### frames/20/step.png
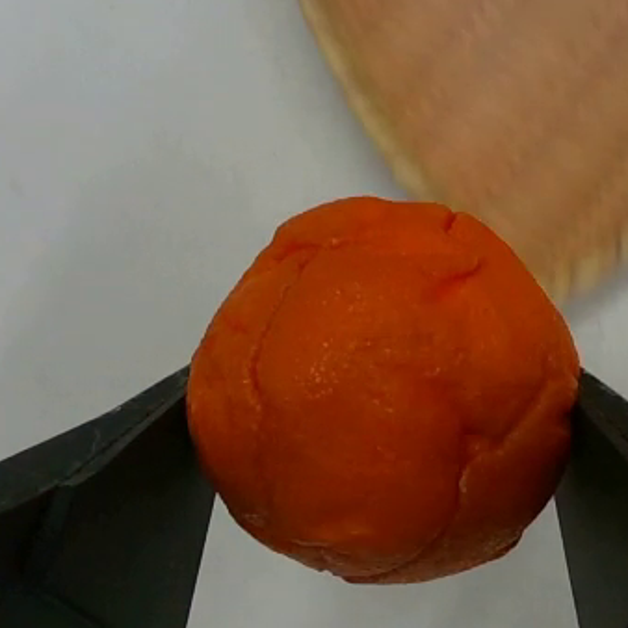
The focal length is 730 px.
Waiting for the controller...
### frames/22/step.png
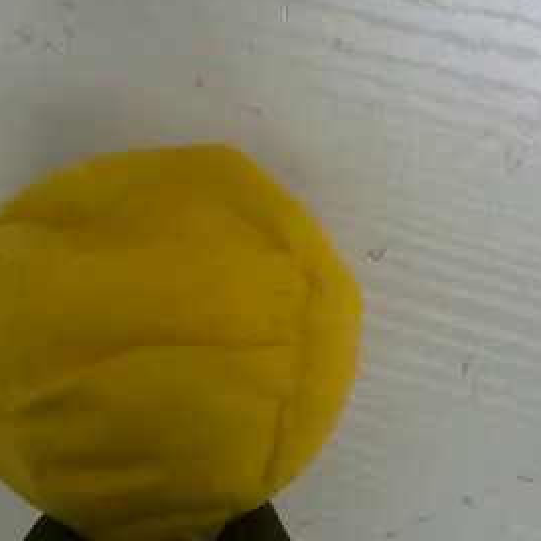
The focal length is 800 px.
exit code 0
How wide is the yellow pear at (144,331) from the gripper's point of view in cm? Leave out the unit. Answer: 6.1
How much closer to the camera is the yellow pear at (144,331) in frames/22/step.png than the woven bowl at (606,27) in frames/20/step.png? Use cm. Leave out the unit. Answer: 15.1
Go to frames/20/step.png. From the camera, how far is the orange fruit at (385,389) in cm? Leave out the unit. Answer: 10.0
